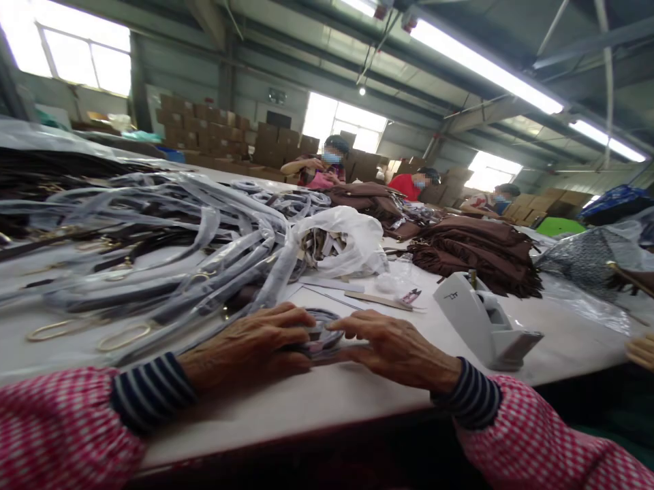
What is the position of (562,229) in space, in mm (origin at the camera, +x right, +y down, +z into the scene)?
(2458, -210, 1820)

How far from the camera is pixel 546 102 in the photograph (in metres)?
0.986

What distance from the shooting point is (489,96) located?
3796 millimetres

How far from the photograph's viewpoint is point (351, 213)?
0.515 metres

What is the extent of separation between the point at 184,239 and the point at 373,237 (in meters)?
0.414

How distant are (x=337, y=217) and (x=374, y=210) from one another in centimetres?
51.7

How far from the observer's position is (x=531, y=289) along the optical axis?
0.566 m

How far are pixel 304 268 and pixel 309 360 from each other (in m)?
0.228

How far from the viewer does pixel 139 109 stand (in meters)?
4.752

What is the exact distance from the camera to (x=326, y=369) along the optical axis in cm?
27.3

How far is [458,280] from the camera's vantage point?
0.419 metres

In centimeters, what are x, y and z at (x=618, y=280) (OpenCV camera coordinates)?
(73.2, 12.0, 41.5)

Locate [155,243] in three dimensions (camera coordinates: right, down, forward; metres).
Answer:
(-0.339, -0.004, 0.498)

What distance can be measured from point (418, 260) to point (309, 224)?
0.366 m

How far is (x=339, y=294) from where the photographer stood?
0.428m

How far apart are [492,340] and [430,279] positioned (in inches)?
9.72

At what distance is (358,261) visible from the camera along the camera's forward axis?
0.475 meters

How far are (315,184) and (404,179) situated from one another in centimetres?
84.3
